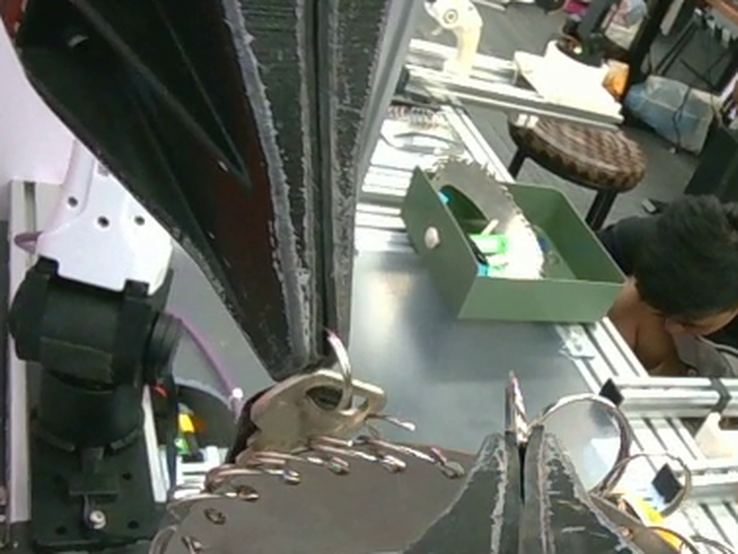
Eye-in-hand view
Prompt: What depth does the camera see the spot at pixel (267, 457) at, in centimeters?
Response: 17.1 centimeters

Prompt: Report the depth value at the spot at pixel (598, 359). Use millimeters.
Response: 869 millimeters

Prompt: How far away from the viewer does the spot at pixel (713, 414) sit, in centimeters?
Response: 82.0 centimeters

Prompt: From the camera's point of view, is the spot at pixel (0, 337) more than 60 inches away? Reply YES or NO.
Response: NO

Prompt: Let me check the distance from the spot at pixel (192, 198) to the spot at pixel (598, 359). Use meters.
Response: 0.759 meters

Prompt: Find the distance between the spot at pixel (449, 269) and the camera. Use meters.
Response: 0.870 meters

